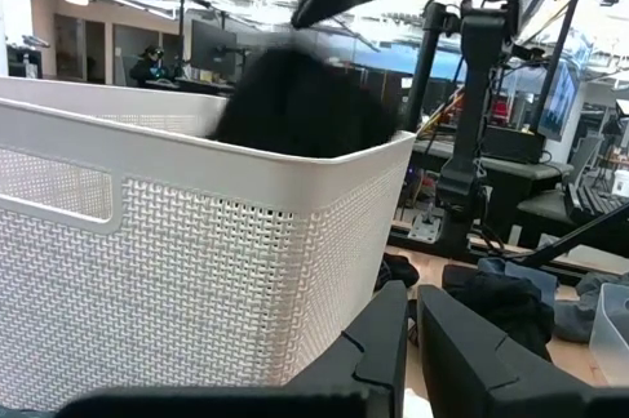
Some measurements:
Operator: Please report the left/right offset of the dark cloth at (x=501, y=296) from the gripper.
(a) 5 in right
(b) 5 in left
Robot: a
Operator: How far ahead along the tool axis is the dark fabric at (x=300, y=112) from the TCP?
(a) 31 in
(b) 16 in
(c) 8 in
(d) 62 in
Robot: c
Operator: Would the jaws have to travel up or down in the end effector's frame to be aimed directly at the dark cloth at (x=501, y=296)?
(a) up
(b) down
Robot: b
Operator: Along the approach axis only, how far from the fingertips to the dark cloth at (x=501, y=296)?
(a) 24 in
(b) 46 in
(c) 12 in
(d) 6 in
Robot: c
